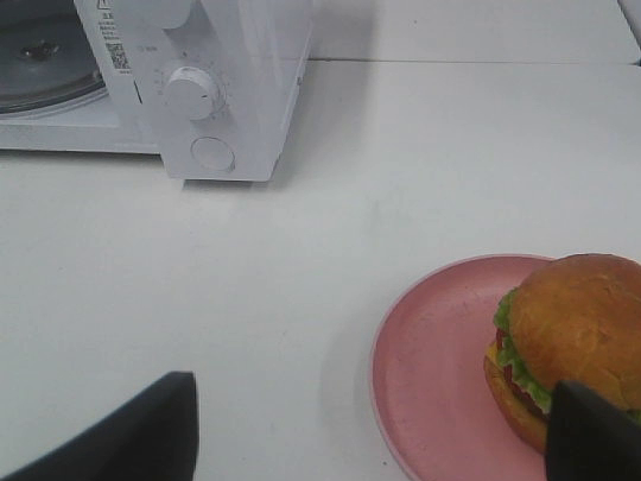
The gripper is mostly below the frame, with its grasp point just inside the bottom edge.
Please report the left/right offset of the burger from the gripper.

10.8 cm to the right

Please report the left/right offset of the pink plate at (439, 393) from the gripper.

3.8 cm to the right

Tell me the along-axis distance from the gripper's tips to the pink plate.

approximately 22.6 cm

